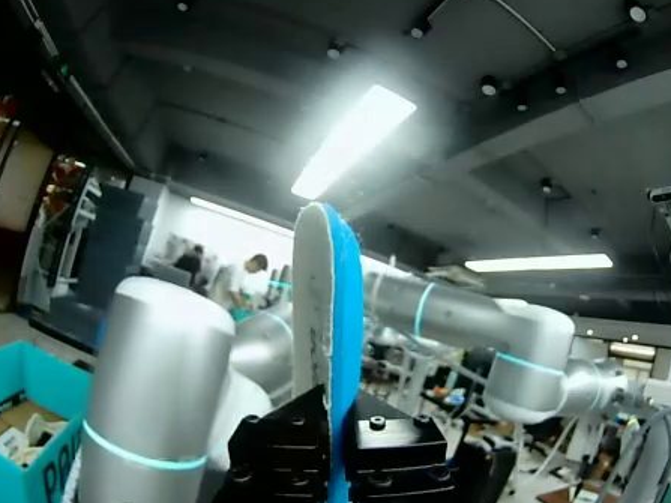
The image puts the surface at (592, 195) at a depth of 8 ft.
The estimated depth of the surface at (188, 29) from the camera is 6 ft.
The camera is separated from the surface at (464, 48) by 5 ft.
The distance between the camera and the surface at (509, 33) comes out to 4 ft.
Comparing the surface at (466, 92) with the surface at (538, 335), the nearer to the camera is the surface at (538, 335).
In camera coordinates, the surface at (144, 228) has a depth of 6 ft.
